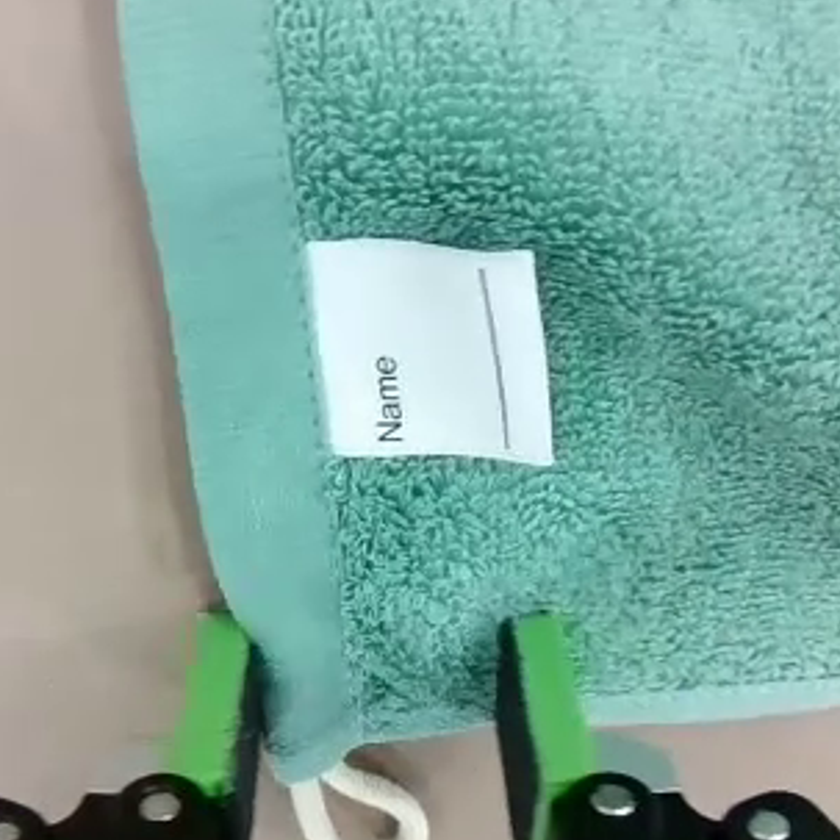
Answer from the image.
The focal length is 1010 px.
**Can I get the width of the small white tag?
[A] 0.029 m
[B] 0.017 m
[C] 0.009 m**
[A]

